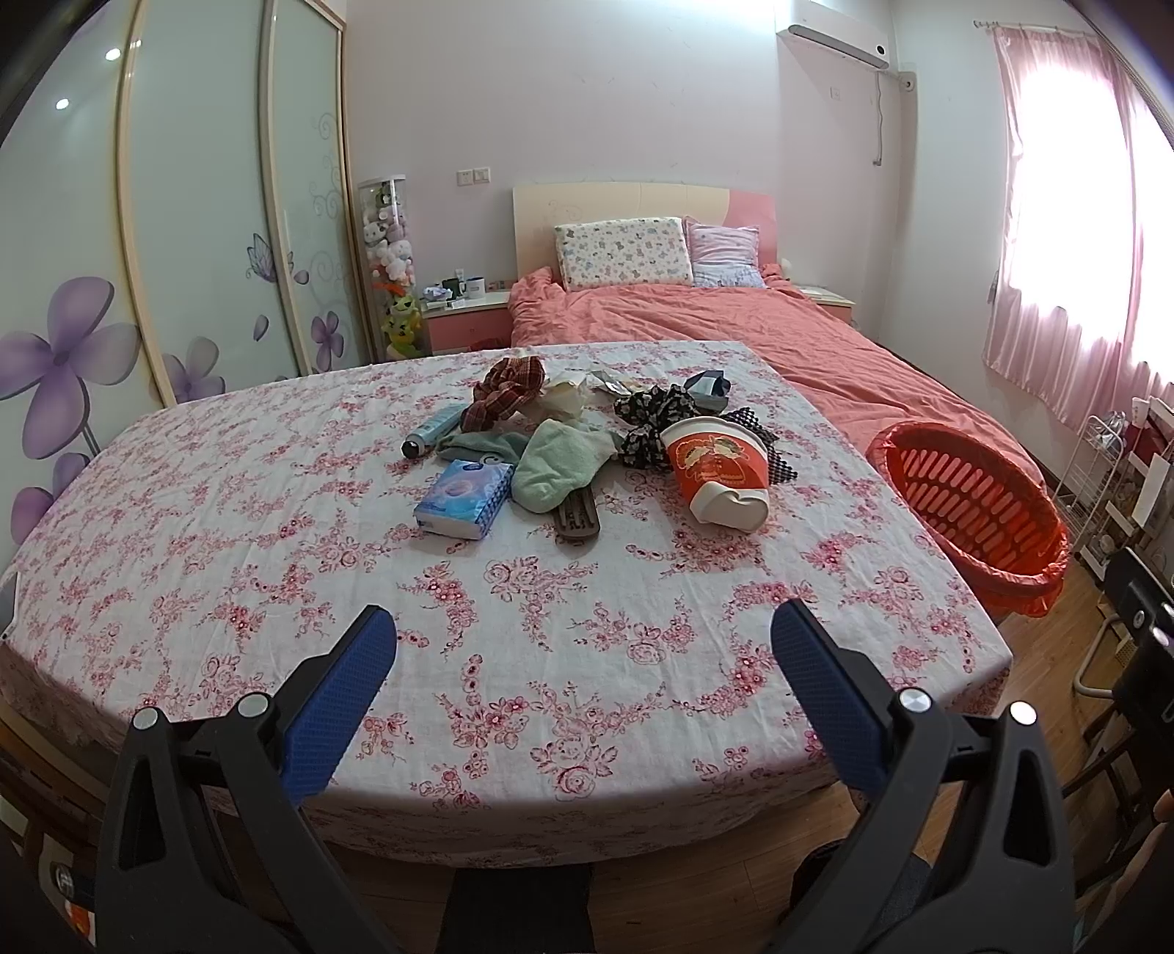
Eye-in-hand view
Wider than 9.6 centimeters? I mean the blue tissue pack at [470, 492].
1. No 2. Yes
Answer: 1. No
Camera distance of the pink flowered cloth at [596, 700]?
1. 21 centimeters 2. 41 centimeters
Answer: 1. 21 centimeters
